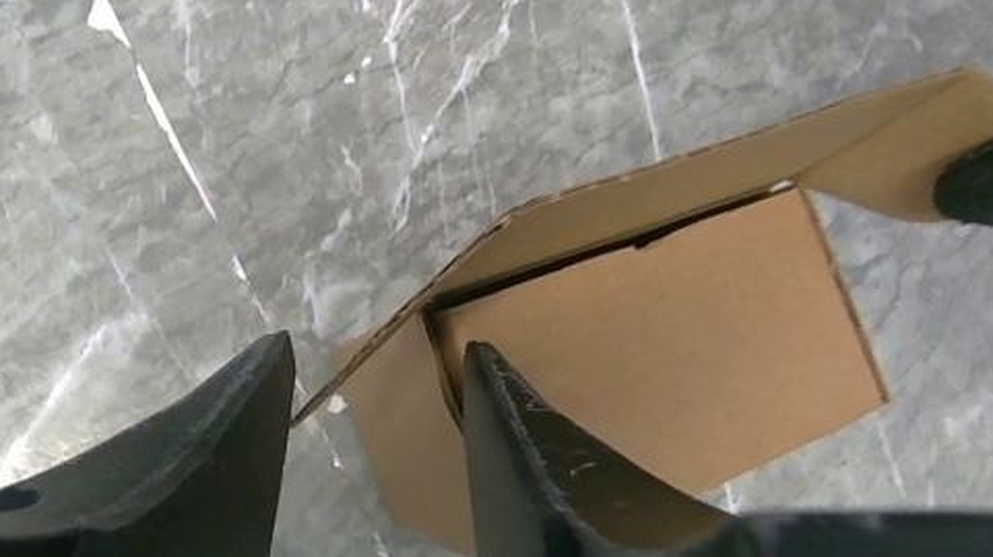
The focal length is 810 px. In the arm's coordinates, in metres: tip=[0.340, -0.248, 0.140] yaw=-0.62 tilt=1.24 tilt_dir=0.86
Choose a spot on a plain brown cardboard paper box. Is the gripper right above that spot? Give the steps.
Plain brown cardboard paper box: at (702, 343)
Where the gripper would land: (295, 440)
Gap right in the image ≈ 0.082 m
Gap up in the image ≈ 0.013 m
Image right, in the arm's axes = (cos(yaw), sin(yaw)) = (cos(-0.62), sin(-0.62)) = (0.814, -0.581)
Image up, in the arm's axes = (-sin(yaw), cos(yaw)) = (0.581, 0.814)
Move = gap right × image right + gap up × image up = 0.082 × (0.814, -0.581) + 0.013 × (0.581, 0.814) = (0.074, -0.037) m
Target = tip + move = (0.340, -0.248) + (0.074, -0.037) = (0.414, -0.285) m
Distance to move = √(0.074² + (-0.037)²) = 0.083 m
Lined up (within 0.02 m)? 0.083 ≥ 0.02, so no
